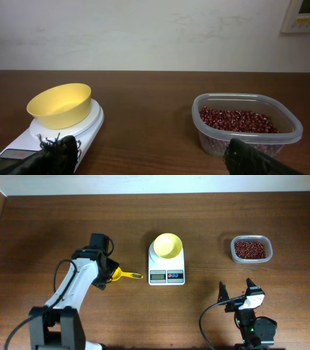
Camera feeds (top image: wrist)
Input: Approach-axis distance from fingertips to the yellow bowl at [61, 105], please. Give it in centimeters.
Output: 24.5 centimeters more.
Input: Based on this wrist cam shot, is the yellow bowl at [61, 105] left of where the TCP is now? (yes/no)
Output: yes
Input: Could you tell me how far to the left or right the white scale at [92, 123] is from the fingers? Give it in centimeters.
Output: Just about 12.9 centimeters to the left.
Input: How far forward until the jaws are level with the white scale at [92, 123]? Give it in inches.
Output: 7.6 inches.
